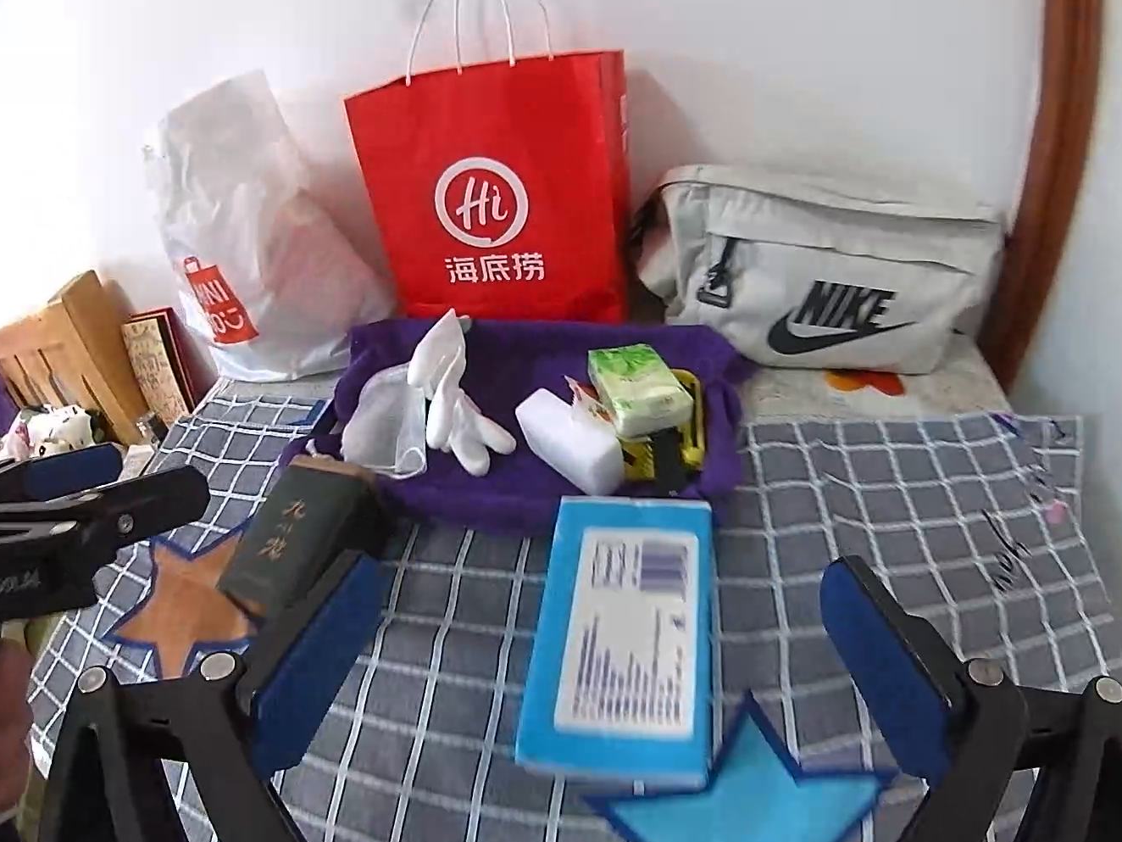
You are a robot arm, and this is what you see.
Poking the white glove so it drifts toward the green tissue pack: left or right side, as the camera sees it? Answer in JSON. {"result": "left"}
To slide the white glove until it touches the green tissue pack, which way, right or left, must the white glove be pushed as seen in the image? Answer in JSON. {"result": "right"}
